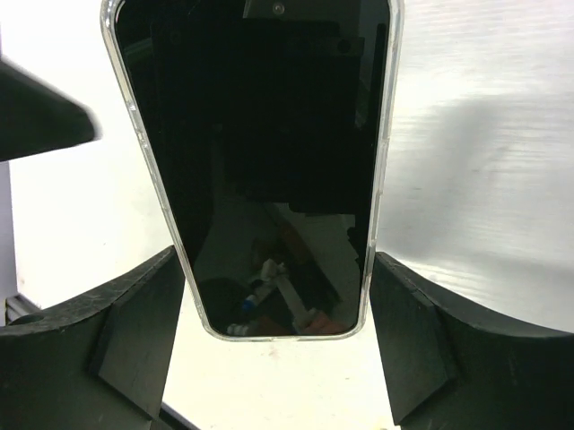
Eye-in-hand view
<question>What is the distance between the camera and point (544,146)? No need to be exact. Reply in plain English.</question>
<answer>I'd estimate 18 cm.</answer>
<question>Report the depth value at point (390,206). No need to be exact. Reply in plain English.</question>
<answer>Roughly 22 cm.</answer>
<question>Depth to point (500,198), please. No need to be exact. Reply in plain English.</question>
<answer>It's about 19 cm away.</answer>
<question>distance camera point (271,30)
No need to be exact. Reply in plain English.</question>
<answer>It's roughly 8 cm from the lens.</answer>
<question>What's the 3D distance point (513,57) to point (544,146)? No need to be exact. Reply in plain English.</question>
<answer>Approximately 5 cm.</answer>
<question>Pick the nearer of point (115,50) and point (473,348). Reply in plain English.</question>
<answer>The closer one is point (473,348).</answer>
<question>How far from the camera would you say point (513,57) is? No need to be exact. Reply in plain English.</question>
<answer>18 cm or so.</answer>
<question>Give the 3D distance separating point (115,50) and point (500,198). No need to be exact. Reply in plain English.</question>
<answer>Somewhere around 19 cm.</answer>
